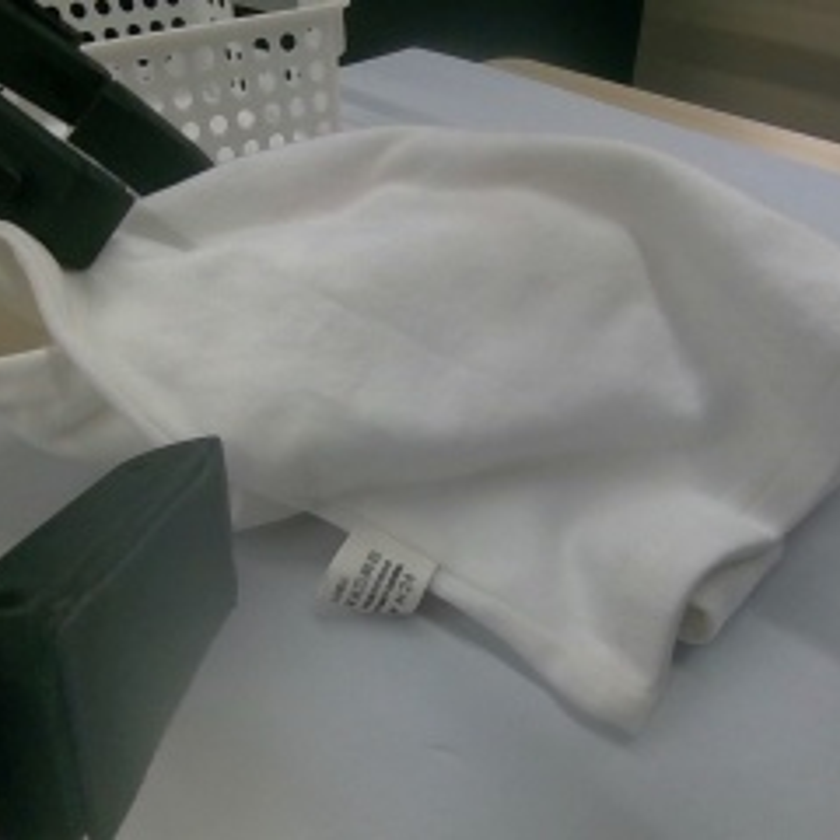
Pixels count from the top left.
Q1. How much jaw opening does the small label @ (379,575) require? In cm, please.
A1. About 2.3 centimeters

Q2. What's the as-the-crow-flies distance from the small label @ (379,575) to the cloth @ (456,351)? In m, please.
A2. About 0.056 meters

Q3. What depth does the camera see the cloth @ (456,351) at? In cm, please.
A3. About 18.3 centimeters

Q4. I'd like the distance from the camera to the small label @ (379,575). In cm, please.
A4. About 18.1 centimeters

